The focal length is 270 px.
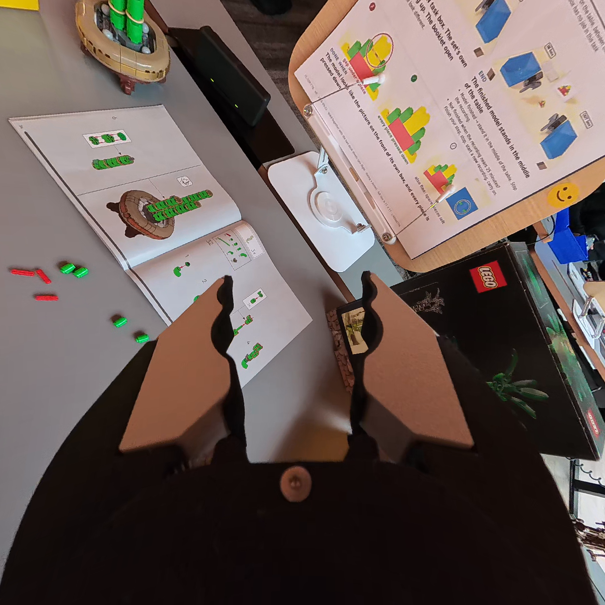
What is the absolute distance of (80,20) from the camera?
0.980 feet

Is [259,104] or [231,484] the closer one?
[231,484]

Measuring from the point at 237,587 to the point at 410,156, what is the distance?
38.7 cm

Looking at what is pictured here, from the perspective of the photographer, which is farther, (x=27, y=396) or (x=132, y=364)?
(x=27, y=396)

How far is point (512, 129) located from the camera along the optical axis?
27.9 centimetres

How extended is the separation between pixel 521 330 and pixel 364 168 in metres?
0.25

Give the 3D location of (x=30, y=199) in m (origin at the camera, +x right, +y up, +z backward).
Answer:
(-0.281, 0.106, -0.272)

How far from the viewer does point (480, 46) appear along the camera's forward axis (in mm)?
265

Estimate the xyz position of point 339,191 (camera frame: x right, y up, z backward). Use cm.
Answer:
(7.7, 22.6, -54.1)

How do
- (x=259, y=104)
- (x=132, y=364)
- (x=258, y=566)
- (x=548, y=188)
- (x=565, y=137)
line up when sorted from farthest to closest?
(x=259, y=104), (x=548, y=188), (x=565, y=137), (x=132, y=364), (x=258, y=566)

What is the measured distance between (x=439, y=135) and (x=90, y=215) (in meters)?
0.41

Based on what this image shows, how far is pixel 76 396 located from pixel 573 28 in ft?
1.86

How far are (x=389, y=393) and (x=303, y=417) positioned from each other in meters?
0.33

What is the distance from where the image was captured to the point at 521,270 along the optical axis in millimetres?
239

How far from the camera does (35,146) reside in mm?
285

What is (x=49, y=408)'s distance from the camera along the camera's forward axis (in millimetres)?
241

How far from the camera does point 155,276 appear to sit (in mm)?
313

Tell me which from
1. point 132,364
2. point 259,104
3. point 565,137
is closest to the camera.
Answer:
point 132,364

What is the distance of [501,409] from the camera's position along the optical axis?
0.224 ft

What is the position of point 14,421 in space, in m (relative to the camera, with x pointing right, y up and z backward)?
(-0.246, -0.102, -0.227)

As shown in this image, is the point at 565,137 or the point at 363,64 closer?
the point at 565,137

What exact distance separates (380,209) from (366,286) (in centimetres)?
27.2

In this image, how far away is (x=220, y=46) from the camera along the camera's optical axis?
0.39 m
